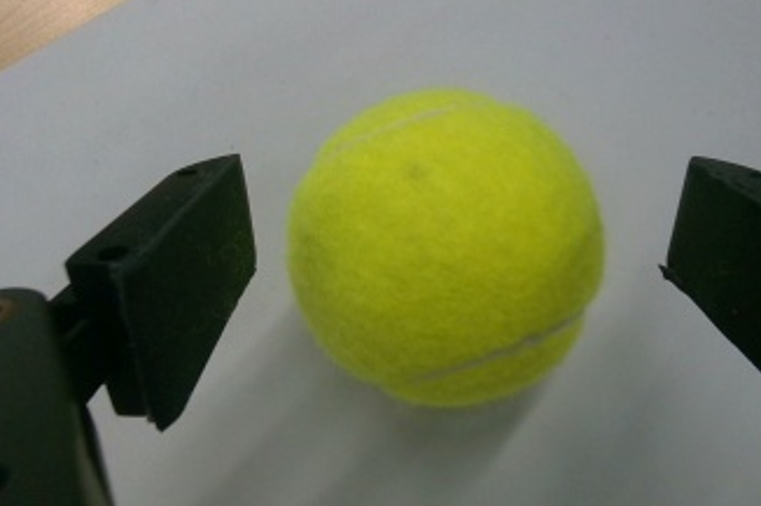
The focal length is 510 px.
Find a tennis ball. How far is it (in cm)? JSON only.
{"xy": [449, 243], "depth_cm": 8.2}
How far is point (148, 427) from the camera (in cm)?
12.2
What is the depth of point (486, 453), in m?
0.125
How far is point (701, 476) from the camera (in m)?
0.127
